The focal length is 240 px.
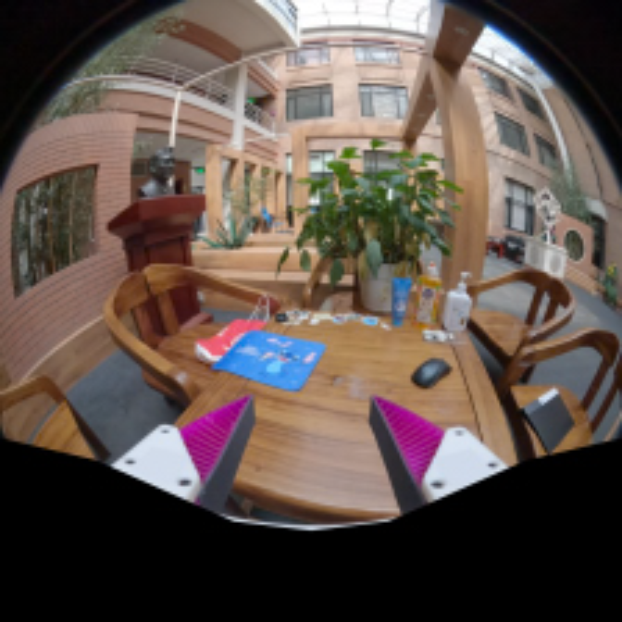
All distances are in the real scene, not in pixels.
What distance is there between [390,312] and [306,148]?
439.2 centimetres

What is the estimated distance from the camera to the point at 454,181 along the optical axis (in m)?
1.366

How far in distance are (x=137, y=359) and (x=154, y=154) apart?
1.470 metres

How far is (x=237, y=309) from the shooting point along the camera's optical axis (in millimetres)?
2447

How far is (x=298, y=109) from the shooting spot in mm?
6036

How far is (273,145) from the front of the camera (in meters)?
6.706

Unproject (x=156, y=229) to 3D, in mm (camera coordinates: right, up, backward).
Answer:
(-1027, 540, -1310)

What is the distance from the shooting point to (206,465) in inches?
3.07

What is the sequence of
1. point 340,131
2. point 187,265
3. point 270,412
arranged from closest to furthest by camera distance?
1. point 270,412
2. point 187,265
3. point 340,131

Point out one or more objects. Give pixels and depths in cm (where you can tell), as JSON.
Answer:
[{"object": "clear bottle", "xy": [459, 309]}, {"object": "red booklet", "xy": [223, 340], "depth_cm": 97.0}, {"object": "small dark mouse", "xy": [431, 370], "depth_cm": 50.7}, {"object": "potted plant", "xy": [370, 223], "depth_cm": 107.3}, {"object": "round wooden table", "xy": [312, 423], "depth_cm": 42.4}]

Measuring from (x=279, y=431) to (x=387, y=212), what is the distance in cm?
113.6

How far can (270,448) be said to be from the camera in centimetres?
36.9

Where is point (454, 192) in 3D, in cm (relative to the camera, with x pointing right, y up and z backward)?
(104.0, 85.5, -138.9)

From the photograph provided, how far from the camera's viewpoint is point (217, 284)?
112.1 cm

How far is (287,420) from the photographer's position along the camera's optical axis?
431 mm

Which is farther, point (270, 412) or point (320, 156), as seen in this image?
point (320, 156)

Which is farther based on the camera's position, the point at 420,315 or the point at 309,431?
the point at 420,315

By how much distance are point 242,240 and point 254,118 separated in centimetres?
556.1
